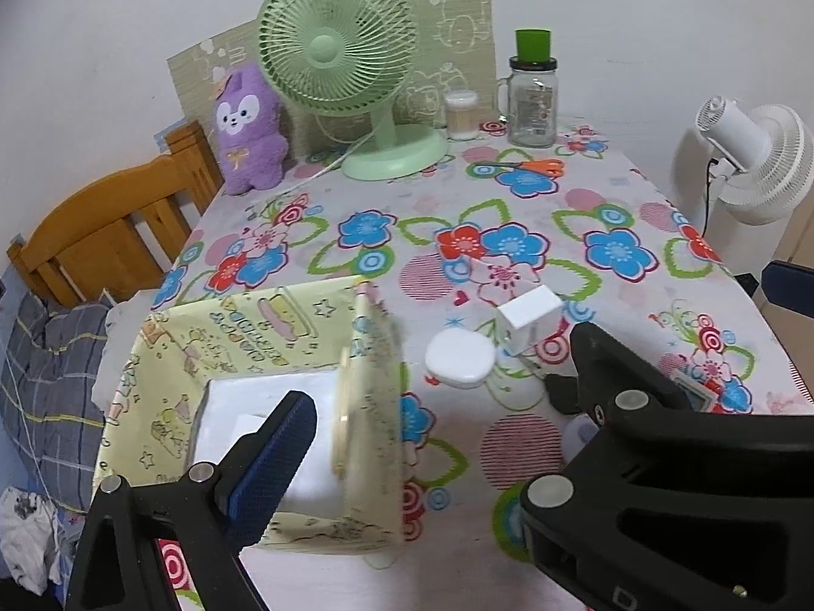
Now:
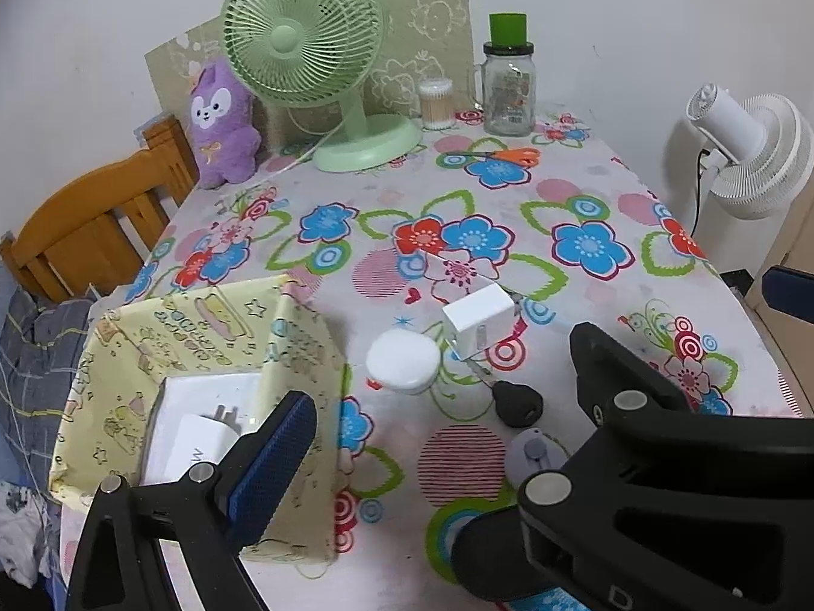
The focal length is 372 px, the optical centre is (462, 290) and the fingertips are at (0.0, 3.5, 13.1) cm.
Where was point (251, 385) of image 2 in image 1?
[308, 385]
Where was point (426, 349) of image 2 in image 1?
[482, 345]
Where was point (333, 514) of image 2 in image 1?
[401, 504]
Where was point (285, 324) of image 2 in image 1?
[366, 321]
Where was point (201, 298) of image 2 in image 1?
[266, 299]
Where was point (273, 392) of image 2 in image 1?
[362, 386]
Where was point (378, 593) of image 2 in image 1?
[446, 577]
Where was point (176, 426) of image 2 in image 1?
[229, 428]
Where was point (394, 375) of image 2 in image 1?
[453, 371]
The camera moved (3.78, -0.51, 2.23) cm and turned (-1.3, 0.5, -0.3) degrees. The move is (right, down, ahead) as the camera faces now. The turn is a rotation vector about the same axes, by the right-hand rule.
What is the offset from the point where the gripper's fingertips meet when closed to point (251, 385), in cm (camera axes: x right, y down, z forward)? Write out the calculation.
Match in image 1: (308, 385)
Lens distortion: too large to triangulate
Depth by eye: about 24.9 cm
Right of the camera: about -16.5 cm
Down from the camera: about 7.4 cm
From the fingertips = (right, down, depth) - fingertips = (-16.5, 7.4, 24.9) - (0.0, 3.5, 13.1) = (-16.5, 3.9, 11.8) cm
Is that point where the fingertips would close? no
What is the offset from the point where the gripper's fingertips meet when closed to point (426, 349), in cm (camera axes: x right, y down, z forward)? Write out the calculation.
Match in image 1: (482, 345)
Lens distortion: small
Without the rotation = (482, 345) rotated by (1.3, -0.5, 0.3) degrees = (478, 336)
Shift in x = 478 - 426 = 52 px
Pixels from centre = 478 - 462 = 16 px
Depth = (focal length * move right - pixels from centre * move ahead) / shift = (372 * 3.78 - 16 * 2.23) / 52 = (1406.16 - 35.68) / 52 = 1370.48 / 52 = 26.4 cm
Right of the camera = (x - centre x) * depth / focal length = (426 - 462) * 26.4 / 372 = -2.6 cm
Down from the camera = (y - centre y) * depth / focal length = (349 - 290) * 26.4 / 372 = 4.2 cm
From the fingertips = (right, down, depth) - fingertips = (-2.6, 4.2, 26.4) - (0.0, 3.5, 13.1) = (-2.6, 0.7, 13.3) cm
Is that point where the fingertips would close? no
